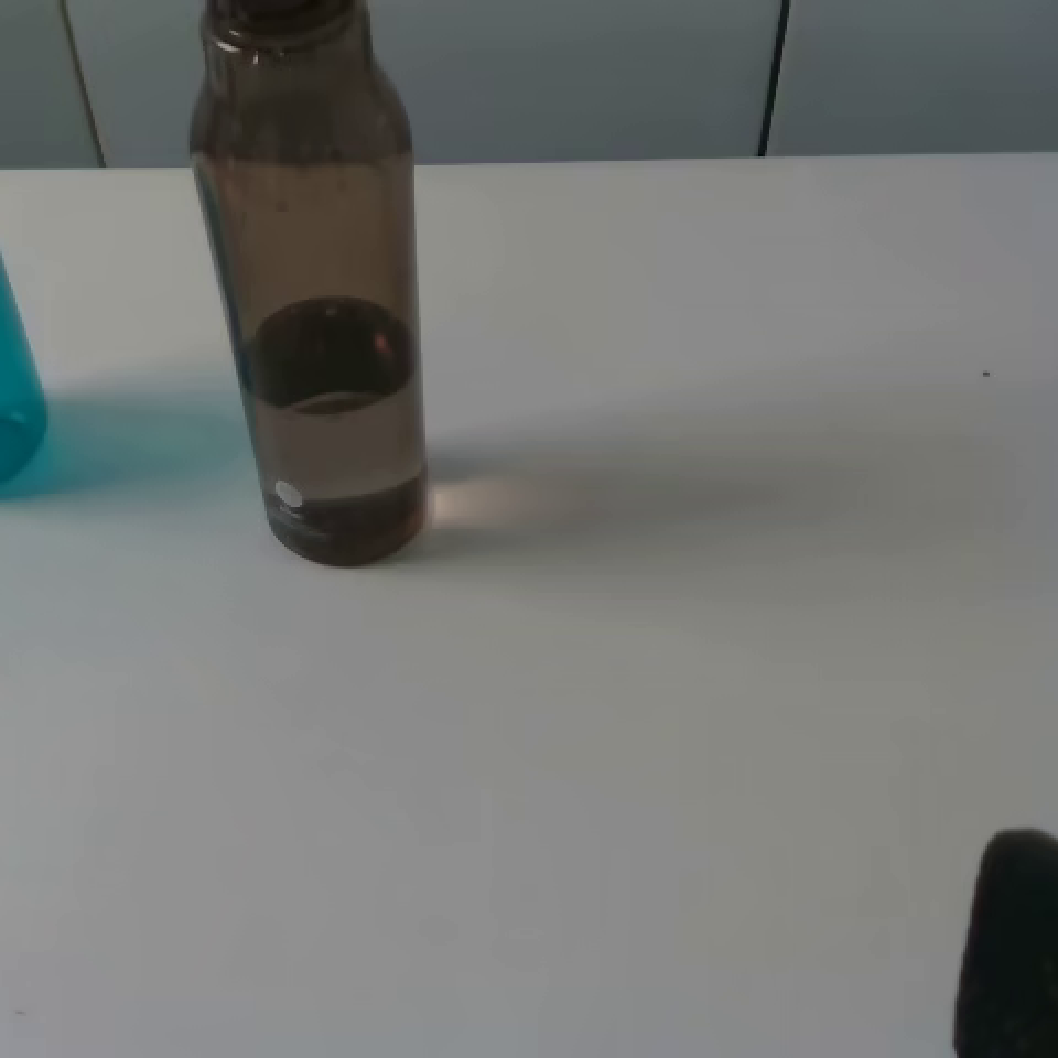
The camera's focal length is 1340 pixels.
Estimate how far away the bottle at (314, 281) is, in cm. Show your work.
Actual span ≈ 5.7 cm
Opposite edges: (220, 285), (416, 277)
Span in pixels = √((416 − 220)² + (285 − 277)²) = 196 px
Depth = focal length × actual span / span in pixels = 1340 × 5.7 / 196 = 39.0 cm
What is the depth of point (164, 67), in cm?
76.3
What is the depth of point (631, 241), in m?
0.589
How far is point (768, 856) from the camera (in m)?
0.397
